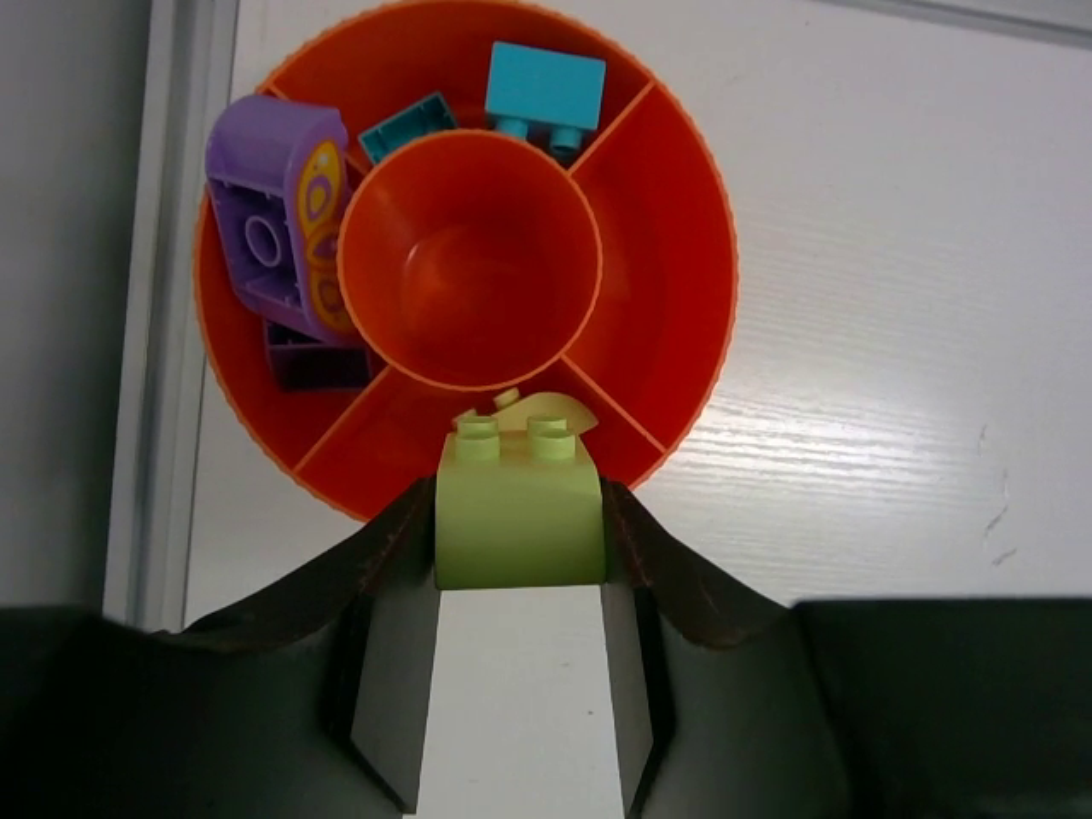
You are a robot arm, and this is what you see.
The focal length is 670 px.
length (the small blue brick at <540, 86>):
3 centimetres
the small blue brick at <540, 86> - width:
2 centimetres
the yellow-green lego at <517, 493> real width:
3 centimetres
